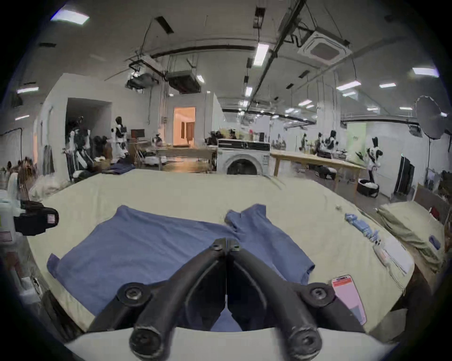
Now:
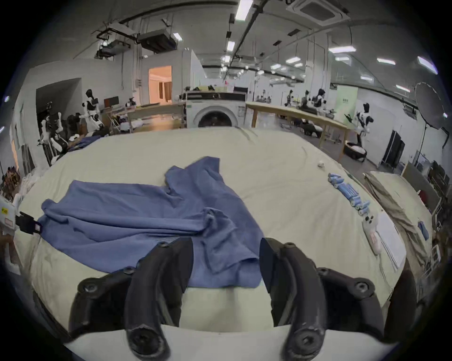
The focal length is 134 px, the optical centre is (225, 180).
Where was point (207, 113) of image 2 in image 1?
[235, 160]
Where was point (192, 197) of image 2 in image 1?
[253, 234]
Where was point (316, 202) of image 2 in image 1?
[337, 235]
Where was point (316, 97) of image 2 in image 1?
[328, 139]
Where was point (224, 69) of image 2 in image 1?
[242, 113]
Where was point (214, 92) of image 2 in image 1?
[242, 141]
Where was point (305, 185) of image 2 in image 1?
[328, 224]
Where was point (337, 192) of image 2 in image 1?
[352, 227]
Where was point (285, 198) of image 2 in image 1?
[315, 234]
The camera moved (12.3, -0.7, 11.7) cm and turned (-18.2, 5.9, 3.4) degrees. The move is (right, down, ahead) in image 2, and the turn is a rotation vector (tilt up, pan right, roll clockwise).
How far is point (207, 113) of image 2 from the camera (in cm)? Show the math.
Same point in image 1: (235, 160)
Lens distortion: too large to triangulate
Estimated depth ~ 120.5 cm
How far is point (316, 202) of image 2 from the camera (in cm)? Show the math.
Same point in image 1: (337, 235)
Lens distortion: too large to triangulate
Estimated depth ~ 31.6 cm
